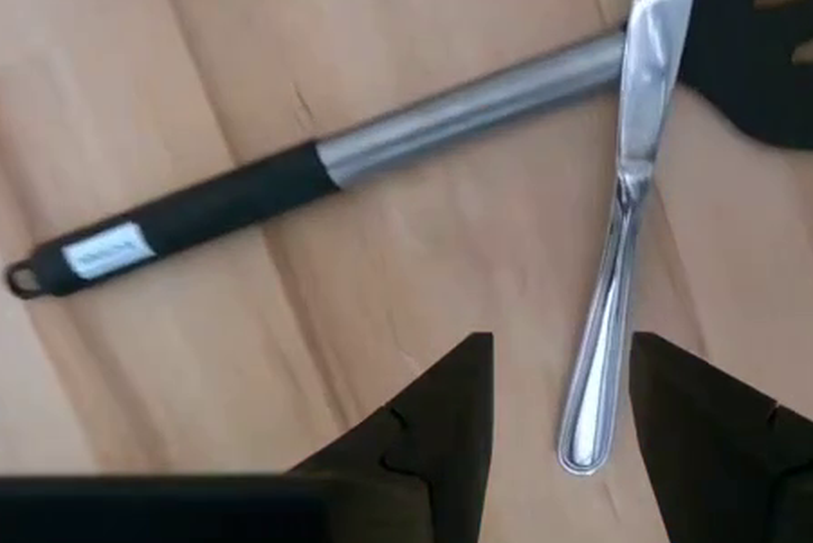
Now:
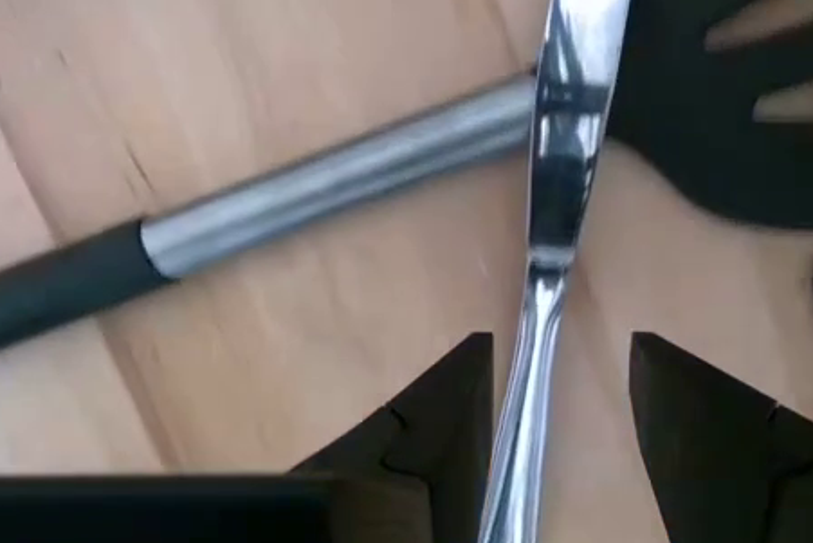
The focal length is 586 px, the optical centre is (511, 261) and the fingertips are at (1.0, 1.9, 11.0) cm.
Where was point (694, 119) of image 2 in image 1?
[746, 65]
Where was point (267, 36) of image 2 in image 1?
out of view
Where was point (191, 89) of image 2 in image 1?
[349, 41]
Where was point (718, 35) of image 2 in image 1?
out of view
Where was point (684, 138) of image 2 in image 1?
[738, 80]
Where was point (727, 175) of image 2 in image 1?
[771, 108]
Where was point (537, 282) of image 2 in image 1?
[626, 192]
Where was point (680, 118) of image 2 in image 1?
[735, 64]
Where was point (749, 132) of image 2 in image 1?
[787, 73]
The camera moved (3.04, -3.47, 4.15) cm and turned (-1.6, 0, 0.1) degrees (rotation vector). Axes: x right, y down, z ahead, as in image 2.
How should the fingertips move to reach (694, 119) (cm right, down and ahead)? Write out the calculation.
Same point in image 1: (746, 65)
Lens distortion: small
With the camera's turn undone = (746, 65) rotated by (1.6, 0, -0.1) degrees = (748, 46)
Shift in y = 46 - 119 = -73 px
Pixels from centre = 46 - 261 = -215 px
Depth = (focal length × move down - pixels from centre × move ahead) / shift = (586 × (-3.47) - (-215) × 4.15) / (-73) = (-2033.42 - (-892.25)) / (-73) = -1141.17 / (-73) = 15.6 cm
Right of the camera = (x - centre x) × depth / focal length = (694 - 511) × 15.6 / 586 = 4.9 cm
Down from the camera = (y - centre y) × depth / focal length = (119 - 261) × 15.6 / 586 = -3.8 cm
From the fingertips = (right, down, depth) - fingertips = (4.9, -3.8, 15.6) - (1.0, 1.9, 11.0) = (3.9, -5.7, 4.6) cm
Between the fingers? no
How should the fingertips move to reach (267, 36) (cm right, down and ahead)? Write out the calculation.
Same point in image 1: out of view, so can't triangulate
Depth ≈ 15.4 cm
Right of the camera = (x - centre x) × depth / focal length = (267 - 511) × 15.4 / 586 = -6.4 cm
Down from the camera = (y - centre y) × depth / focal length = (36 - 261) × 15.4 / 586 = -5.9 cm
From the fingertips = (right, down, depth) - fingertips = (-6.4, -5.9, 15.4) - (1.0, 1.9, 11.0) = (-7.4, -7.8, 4.4) cm
Between the fingers? no
